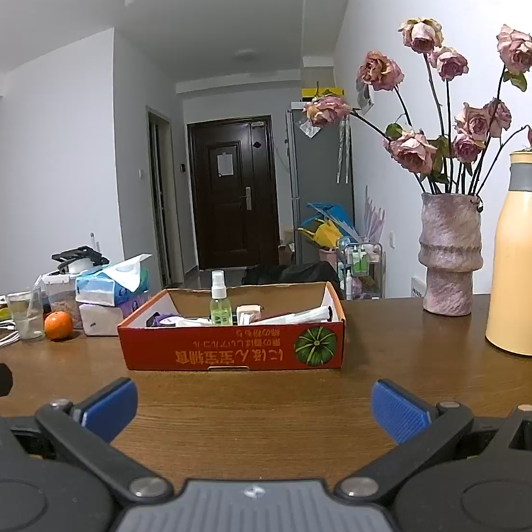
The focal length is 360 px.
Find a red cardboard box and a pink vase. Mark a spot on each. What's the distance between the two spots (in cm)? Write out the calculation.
Red cardboard box: pixel (304, 345), depth ~ 48.4 cm
Pink vase: pixel (449, 254), depth ~ 60.7 cm
Offset in the image plane ~ 33.2 cm
Depth offset = 60.7 - 48.4 = 12.3 cm
Distance = sqrt(offset in the image plane**2 + depth offset**2) = sqrt(33.2**2 + 12.3**2) = 35.4 cm
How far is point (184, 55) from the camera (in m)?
3.35
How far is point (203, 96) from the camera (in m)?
4.48
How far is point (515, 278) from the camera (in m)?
0.44
